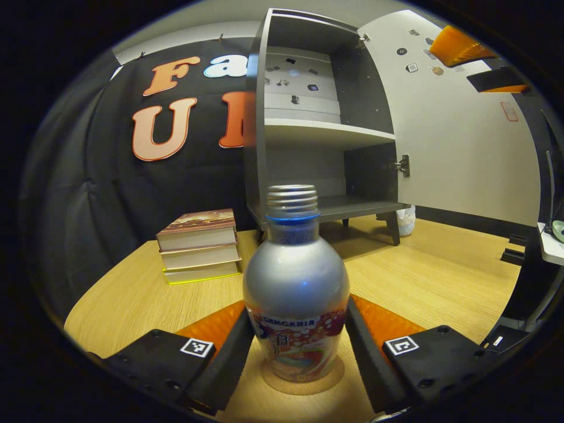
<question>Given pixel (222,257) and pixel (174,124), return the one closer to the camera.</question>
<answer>Pixel (222,257).</answer>
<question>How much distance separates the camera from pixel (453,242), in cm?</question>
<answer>Roughly 38.9 cm.</answer>
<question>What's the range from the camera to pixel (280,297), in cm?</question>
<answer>Roughly 8.5 cm.</answer>
